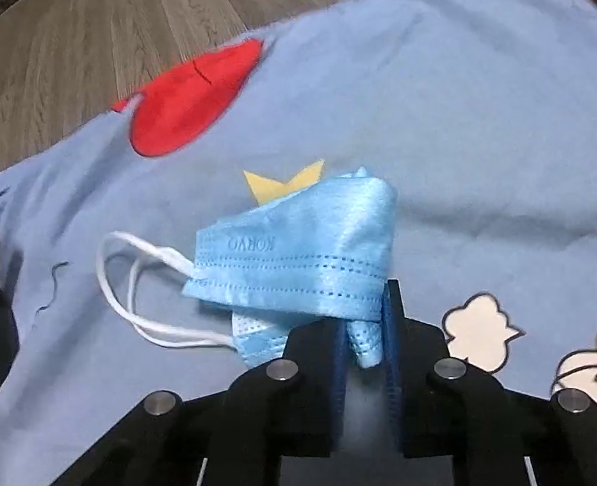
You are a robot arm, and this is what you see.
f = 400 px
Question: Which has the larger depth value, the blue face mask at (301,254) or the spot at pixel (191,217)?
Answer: The spot at pixel (191,217).

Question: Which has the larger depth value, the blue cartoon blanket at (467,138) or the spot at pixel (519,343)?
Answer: The blue cartoon blanket at (467,138).

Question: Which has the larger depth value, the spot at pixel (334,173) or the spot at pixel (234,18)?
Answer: The spot at pixel (234,18).

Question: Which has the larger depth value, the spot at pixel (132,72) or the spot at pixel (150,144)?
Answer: The spot at pixel (132,72).

